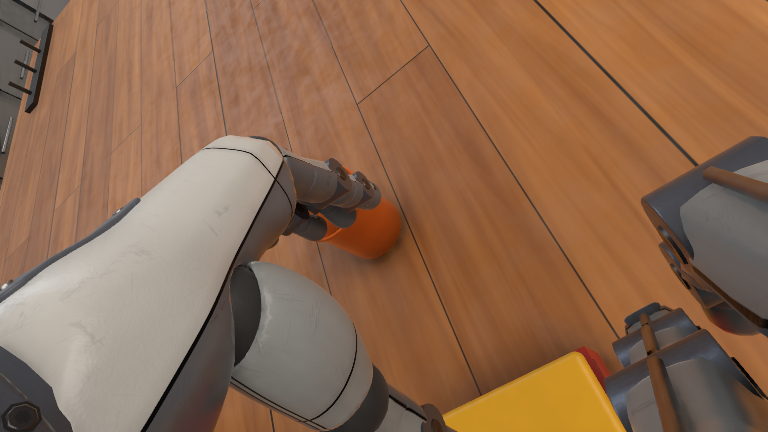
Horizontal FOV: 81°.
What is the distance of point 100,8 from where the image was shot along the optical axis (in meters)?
1.64

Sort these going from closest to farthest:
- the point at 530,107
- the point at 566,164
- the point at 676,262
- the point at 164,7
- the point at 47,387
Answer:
the point at 47,387 → the point at 676,262 → the point at 566,164 → the point at 530,107 → the point at 164,7

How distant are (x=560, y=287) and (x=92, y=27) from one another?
1.85 metres

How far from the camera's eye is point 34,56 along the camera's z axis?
1989 millimetres

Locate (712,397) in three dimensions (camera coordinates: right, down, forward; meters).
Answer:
(0.035, 0.019, 0.047)

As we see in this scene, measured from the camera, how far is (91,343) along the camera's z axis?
2.63 inches

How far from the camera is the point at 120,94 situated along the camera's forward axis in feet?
4.00

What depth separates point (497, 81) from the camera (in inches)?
20.76

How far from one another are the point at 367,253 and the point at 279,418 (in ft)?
0.75

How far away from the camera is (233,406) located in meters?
0.59

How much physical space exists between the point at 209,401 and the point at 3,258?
162.5 centimetres

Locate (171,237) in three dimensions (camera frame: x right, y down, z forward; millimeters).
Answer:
(-42, 4, 88)

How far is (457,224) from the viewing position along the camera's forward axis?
1.615ft

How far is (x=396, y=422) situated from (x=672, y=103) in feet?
1.36

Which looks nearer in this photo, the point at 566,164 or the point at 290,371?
the point at 290,371

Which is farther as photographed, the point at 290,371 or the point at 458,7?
the point at 458,7

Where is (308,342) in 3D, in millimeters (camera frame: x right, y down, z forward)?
(-17, 28, 99)

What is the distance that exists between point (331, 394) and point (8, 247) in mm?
1617

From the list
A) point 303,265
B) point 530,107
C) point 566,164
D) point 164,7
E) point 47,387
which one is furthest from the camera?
point 164,7

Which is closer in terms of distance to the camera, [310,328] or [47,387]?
[47,387]

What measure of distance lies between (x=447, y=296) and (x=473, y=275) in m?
0.04

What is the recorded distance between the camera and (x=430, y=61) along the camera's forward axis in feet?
1.97

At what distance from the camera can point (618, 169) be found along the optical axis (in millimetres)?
416
